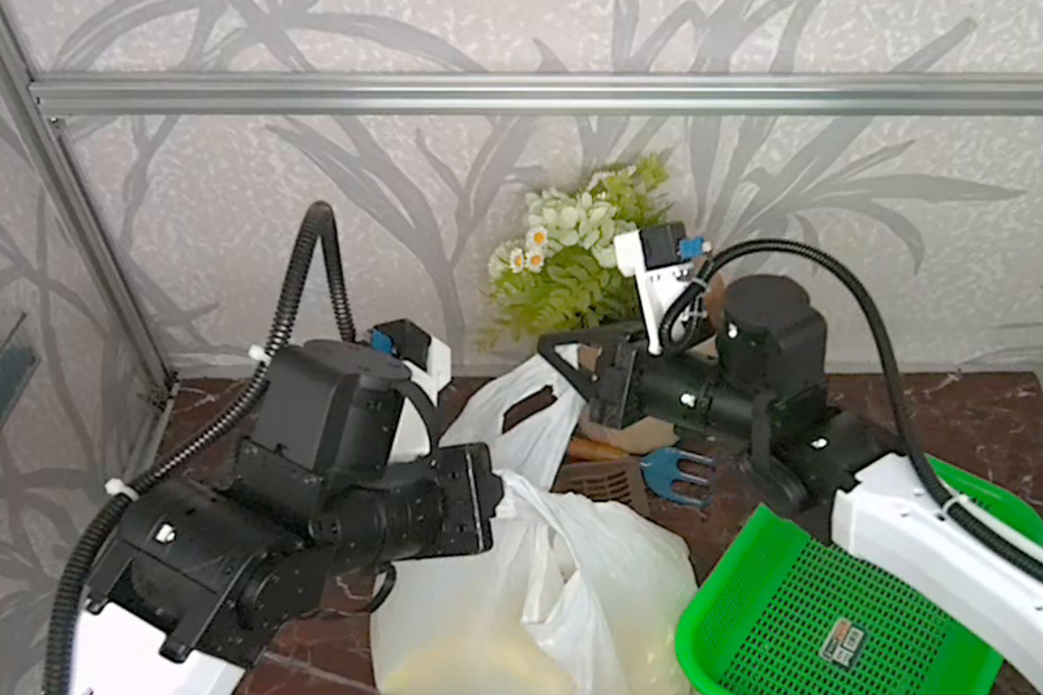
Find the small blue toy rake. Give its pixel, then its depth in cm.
(655, 470), 111.3 cm
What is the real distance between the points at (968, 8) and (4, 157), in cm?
95.5
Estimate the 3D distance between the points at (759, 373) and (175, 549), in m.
0.377
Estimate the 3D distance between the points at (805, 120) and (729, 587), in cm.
49.4
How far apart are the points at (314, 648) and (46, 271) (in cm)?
49.7
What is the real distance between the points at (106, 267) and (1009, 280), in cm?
107.1
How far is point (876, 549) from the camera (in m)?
0.595
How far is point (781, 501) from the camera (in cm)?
62.8
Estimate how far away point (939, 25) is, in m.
0.935
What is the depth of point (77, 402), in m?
1.092
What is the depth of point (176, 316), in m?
1.193
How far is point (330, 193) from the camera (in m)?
1.075
